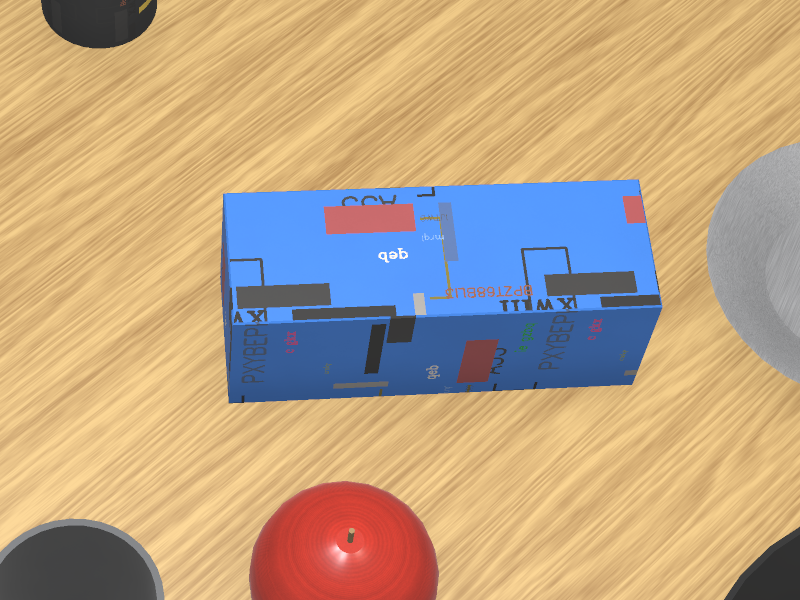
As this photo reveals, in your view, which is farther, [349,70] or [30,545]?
[349,70]

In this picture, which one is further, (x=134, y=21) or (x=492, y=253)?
(x=134, y=21)

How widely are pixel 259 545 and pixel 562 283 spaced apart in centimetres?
18.6

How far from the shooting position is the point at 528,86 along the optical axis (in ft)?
3.73

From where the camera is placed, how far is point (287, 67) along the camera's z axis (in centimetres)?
112.8

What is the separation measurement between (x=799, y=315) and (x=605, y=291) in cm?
13.9

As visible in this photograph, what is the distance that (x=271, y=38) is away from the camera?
113.6 centimetres

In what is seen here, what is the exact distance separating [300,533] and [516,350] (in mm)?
154

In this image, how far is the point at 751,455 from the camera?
103.6cm

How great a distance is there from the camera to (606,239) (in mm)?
998

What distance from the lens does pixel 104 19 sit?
3.592 feet

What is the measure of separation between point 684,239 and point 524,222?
130 millimetres

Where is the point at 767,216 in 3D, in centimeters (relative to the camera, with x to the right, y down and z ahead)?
(18.8, -4.3, 109.6)

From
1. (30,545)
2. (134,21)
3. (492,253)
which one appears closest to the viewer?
(30,545)

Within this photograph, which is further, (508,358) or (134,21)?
(134,21)

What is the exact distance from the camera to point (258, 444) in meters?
1.01

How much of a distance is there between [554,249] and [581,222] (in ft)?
0.07

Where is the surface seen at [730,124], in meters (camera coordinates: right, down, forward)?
(0.176, -0.093, 1.135)

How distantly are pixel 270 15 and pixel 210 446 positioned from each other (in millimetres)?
259

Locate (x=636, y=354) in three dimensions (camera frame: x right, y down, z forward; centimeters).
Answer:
(11.3, 2.6, 102.1)

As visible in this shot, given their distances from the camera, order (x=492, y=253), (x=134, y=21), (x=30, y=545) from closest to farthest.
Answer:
(x=30, y=545) < (x=492, y=253) < (x=134, y=21)

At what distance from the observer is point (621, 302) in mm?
982

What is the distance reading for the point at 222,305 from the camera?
1046 millimetres
